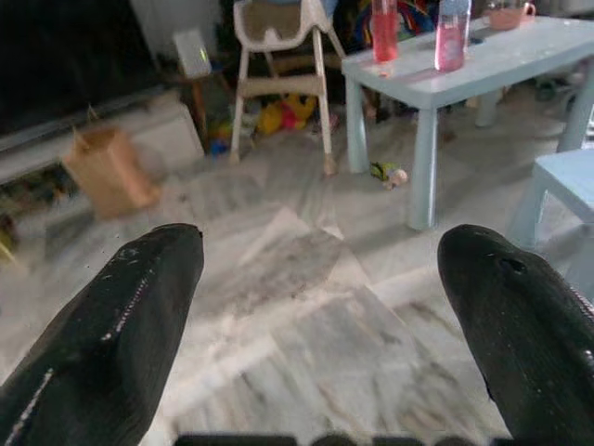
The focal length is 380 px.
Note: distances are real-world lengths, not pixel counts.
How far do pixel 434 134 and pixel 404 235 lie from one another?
35.2cm

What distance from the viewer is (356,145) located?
1508 mm

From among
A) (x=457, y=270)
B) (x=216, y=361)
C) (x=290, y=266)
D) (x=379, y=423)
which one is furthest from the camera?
(x=290, y=266)

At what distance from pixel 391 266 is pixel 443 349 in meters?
0.30

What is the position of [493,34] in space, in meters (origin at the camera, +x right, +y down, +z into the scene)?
(0.661, -0.633, 1.280)

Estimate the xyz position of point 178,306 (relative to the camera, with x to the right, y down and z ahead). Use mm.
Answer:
(-26, 19, 84)

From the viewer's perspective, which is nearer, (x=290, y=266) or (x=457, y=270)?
(x=457, y=270)

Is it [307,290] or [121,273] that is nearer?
[121,273]

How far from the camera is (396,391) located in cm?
86.5

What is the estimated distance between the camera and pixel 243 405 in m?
0.90

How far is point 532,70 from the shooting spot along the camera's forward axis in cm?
105.1

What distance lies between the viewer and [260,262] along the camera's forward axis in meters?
1.27

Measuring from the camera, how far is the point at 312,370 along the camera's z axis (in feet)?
3.07

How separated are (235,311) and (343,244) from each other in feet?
1.36

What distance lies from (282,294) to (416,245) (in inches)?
17.75

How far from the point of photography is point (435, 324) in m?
0.98

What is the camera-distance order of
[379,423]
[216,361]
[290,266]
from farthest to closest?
[290,266]
[216,361]
[379,423]

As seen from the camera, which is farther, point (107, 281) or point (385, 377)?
point (385, 377)

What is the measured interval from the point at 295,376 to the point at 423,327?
1.152 ft

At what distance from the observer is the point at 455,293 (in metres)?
0.10

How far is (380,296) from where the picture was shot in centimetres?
107.6

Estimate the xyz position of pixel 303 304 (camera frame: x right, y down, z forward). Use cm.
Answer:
(1.5, 24.0, 110.2)

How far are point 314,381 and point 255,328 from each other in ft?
0.77
